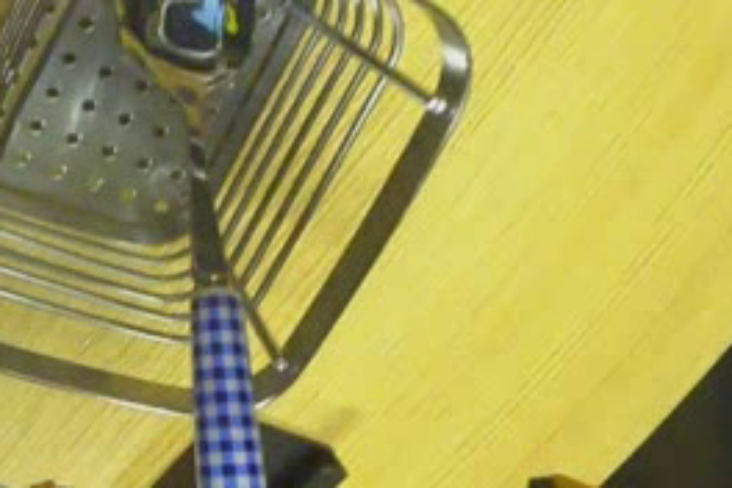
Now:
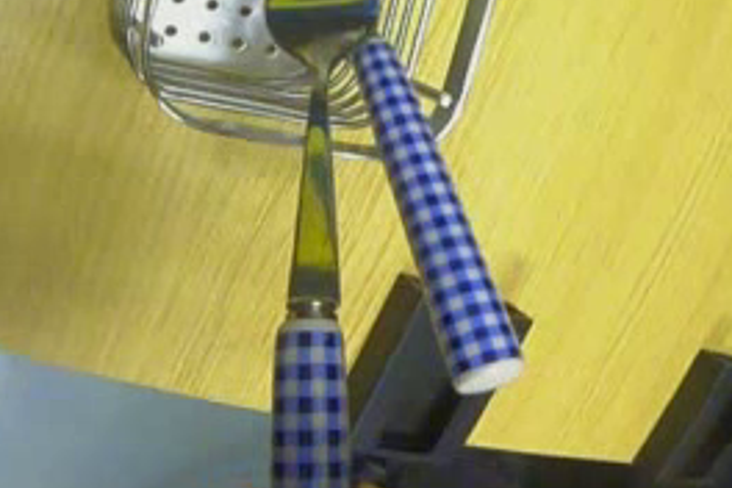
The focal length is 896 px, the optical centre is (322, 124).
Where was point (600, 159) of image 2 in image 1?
[454, 324]
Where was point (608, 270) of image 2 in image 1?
[440, 426]
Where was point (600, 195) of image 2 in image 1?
[444, 357]
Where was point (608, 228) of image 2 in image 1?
[444, 389]
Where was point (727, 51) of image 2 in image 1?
[623, 233]
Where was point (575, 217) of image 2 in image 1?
[412, 375]
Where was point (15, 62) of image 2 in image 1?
out of view
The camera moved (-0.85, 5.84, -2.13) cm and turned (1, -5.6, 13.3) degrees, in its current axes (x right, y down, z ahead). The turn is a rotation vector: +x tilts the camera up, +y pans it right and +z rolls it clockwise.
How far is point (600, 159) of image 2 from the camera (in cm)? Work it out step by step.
Same point in image 1: (454, 324)
Lens distortion: too large to triangulate
Estimated depth ≈ 33.9 cm
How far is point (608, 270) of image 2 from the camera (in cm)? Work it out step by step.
Same point in image 1: (440, 426)
Lens distortion: too large to triangulate
Estimated depth ≈ 35.1 cm
